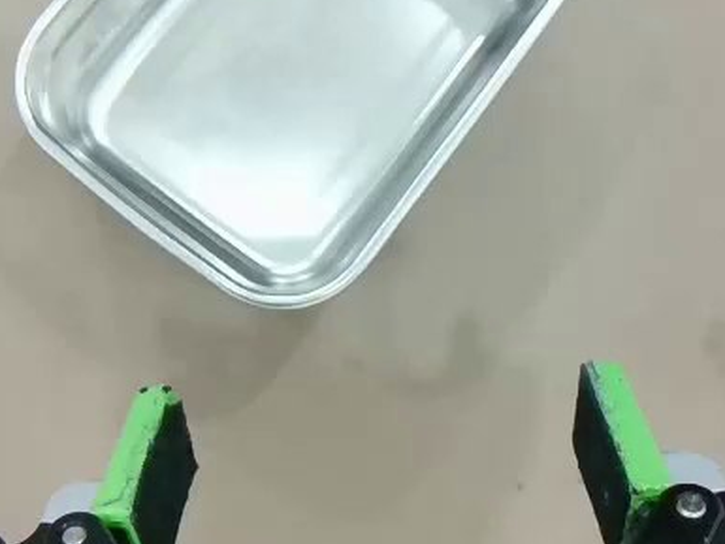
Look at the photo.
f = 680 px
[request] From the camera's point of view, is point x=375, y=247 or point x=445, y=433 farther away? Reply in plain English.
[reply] I think point x=445, y=433.
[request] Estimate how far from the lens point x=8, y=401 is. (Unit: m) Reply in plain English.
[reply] I'd estimate 0.233 m.
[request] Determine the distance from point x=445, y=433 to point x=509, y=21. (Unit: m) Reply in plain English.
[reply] It comes to 0.167 m.
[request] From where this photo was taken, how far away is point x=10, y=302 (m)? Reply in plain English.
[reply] Around 0.236 m.
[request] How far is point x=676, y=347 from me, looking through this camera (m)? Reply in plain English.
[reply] It's roughly 0.267 m from the lens.
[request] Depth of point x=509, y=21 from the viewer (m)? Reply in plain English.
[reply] Depth: 0.262 m.
